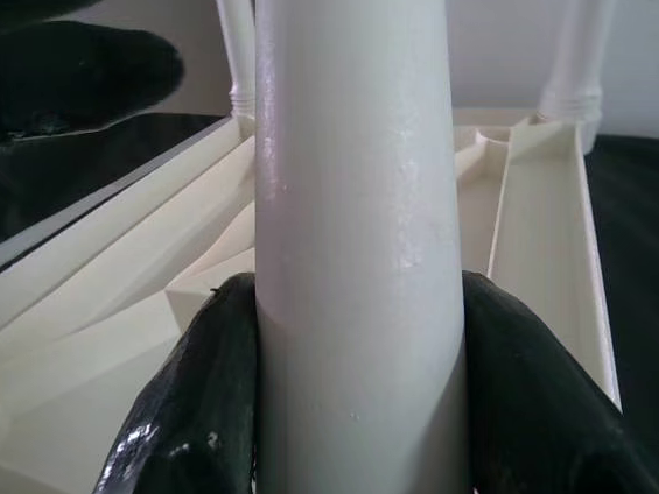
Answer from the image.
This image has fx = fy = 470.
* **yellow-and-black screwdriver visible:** no
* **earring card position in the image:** not in the image
